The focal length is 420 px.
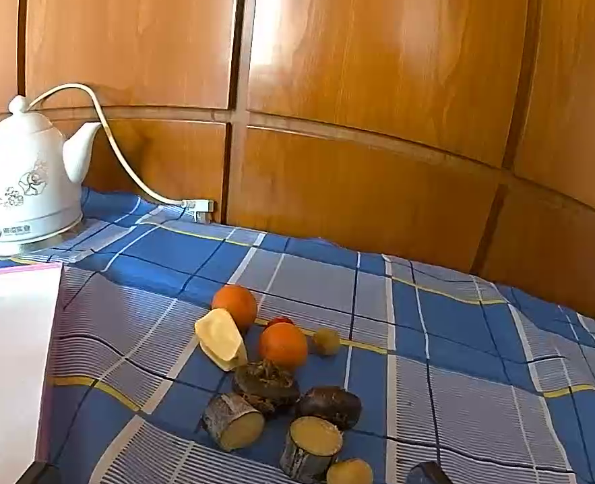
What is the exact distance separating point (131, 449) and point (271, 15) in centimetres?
52.5

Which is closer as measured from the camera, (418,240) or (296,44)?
(296,44)

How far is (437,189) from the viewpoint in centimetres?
56.0

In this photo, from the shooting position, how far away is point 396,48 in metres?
0.498

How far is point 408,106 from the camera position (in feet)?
1.727

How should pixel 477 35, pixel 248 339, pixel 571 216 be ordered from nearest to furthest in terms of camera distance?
pixel 248 339
pixel 477 35
pixel 571 216

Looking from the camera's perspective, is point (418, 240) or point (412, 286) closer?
point (412, 286)

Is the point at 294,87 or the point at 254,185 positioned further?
the point at 254,185

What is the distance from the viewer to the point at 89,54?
1.762 feet

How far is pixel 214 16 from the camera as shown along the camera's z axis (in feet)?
1.665

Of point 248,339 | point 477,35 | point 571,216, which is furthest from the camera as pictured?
point 571,216

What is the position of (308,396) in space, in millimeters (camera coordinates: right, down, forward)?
(8, 99, 255)

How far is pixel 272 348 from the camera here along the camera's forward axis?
1.013ft

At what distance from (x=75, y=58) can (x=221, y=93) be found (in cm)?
24.7

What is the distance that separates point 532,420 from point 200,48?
58.7cm

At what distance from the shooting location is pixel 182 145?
1.908 feet

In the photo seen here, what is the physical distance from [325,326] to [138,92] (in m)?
0.431

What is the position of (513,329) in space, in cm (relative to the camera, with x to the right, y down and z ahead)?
(26.0, 8.8, 43.9)

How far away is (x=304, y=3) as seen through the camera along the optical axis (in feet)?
1.605

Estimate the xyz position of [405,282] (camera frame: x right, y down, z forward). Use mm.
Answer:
(136, 46, 508)

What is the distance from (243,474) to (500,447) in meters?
0.210

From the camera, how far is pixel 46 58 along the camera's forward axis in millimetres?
542

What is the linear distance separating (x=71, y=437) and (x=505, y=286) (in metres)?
0.598
